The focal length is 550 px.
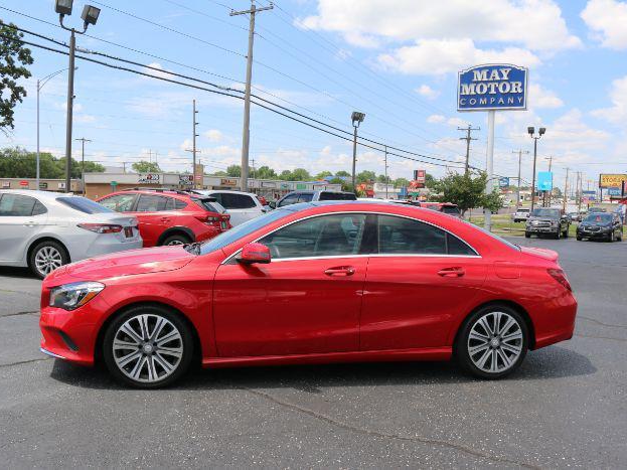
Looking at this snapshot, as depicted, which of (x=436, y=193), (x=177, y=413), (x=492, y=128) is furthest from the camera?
(x=436, y=193)

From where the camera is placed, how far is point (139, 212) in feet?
38.8

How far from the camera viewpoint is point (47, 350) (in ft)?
14.2

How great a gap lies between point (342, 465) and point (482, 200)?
37004mm

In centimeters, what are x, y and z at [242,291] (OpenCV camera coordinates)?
(-55, 43, 422)

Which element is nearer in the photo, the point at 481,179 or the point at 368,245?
the point at 368,245

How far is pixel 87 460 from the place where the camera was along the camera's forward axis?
10.3 ft

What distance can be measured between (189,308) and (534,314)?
9.48 ft

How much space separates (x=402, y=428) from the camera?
12.1 feet

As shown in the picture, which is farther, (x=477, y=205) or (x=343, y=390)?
(x=477, y=205)

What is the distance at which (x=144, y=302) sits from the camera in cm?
418

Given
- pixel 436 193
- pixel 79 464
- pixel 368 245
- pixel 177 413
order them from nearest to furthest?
1. pixel 79 464
2. pixel 177 413
3. pixel 368 245
4. pixel 436 193

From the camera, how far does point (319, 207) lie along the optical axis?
464 cm

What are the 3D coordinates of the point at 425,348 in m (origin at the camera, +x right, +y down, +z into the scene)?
(0.93, 0.95, 4.57)

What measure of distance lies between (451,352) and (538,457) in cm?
136

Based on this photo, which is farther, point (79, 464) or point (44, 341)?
point (44, 341)

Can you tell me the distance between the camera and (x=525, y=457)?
3.33m

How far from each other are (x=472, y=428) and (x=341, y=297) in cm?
133

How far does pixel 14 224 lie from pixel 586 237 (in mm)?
28829

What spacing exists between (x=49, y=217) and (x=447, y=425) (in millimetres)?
7621

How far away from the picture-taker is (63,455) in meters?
3.20

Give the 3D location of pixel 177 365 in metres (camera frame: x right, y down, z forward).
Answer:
(-1.05, 1.01, 4.25)

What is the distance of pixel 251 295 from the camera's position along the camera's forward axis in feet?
13.9
